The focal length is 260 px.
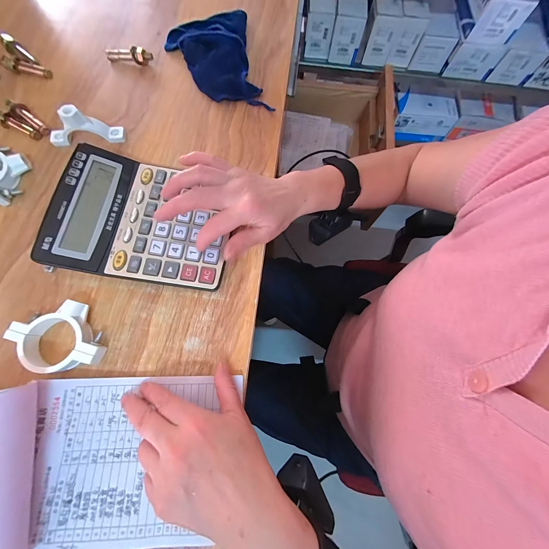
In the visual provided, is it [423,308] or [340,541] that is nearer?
[423,308]

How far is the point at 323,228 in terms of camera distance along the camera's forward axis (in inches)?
13.23

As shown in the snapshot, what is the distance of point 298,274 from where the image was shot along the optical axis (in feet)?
1.88

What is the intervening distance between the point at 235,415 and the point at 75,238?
9.09 inches

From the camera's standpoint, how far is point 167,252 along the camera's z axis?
0.27 meters

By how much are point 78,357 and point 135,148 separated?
10.21 inches

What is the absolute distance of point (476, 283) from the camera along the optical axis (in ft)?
0.65

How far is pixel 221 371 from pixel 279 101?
0.36 m

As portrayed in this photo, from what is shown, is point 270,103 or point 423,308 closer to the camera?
point 423,308

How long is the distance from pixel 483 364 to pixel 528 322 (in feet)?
0.13

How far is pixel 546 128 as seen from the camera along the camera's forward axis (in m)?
0.19

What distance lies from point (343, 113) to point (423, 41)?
232 millimetres

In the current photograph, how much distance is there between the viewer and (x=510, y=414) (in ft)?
0.52

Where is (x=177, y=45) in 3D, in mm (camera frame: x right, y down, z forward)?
(-142, -337, 375)

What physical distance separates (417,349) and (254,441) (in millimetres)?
159

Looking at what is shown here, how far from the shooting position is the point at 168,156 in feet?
1.08

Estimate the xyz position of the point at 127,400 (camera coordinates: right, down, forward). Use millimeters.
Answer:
(-136, 117, 237)

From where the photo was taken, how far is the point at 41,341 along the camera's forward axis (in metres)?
0.26

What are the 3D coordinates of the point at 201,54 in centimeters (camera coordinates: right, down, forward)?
(-10.1, -30.3, 35.1)

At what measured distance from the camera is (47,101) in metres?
0.35

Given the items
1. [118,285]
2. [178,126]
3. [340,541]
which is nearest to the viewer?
[118,285]

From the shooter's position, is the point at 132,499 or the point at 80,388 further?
the point at 80,388

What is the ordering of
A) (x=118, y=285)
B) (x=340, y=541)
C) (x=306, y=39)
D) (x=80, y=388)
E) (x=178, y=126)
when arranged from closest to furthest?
(x=80, y=388) < (x=118, y=285) < (x=178, y=126) < (x=306, y=39) < (x=340, y=541)
